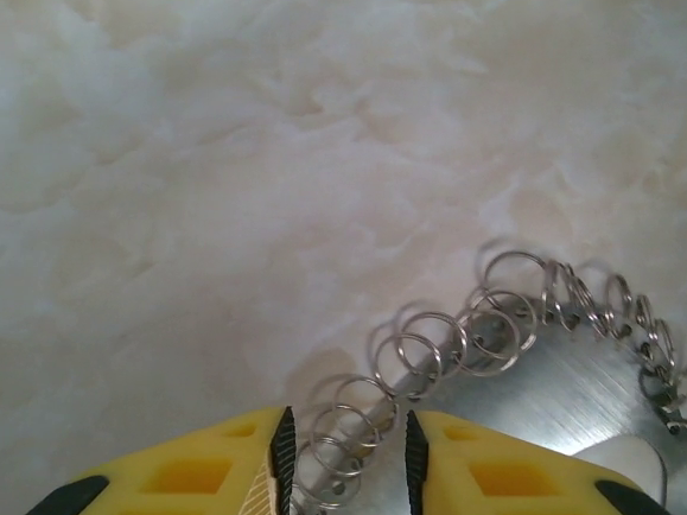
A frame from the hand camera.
**Question:** Tell me how far it is between the surface at <176, 271> and the surface at <193, 382>.
**Answer:** 1.6 inches

**Question:** Please give distance of the surface at <223, 199> from the surface at <400, 305>.
**Answer:** 3.0 inches

**Question:** I want to know how far the surface at <281, 110> is from the surface at <469, 88>.
**Answer:** 3.0 inches

**Question:** How far is the surface at <400, 305> from where the picture was taken?
**Answer:** 6.5 inches

